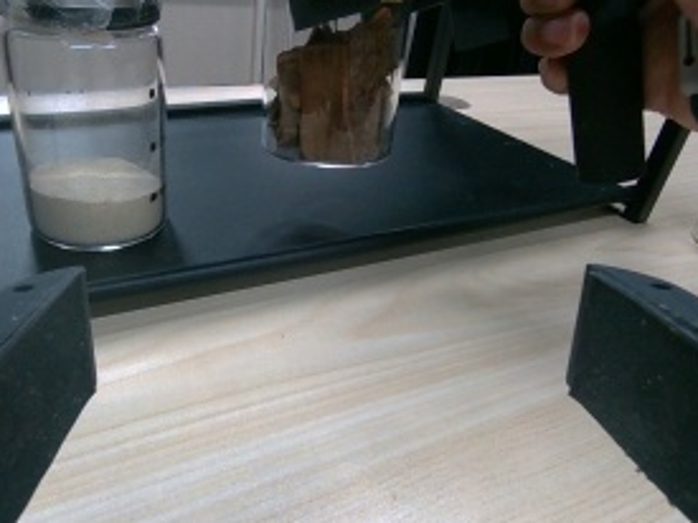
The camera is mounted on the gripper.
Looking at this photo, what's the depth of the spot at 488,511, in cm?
~15.5 cm
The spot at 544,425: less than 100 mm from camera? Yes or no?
no
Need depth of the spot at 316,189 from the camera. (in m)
~0.296 m
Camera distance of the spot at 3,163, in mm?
~270 mm
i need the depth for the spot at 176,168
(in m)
~0.294 m
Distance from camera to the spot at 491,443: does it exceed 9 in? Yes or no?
no
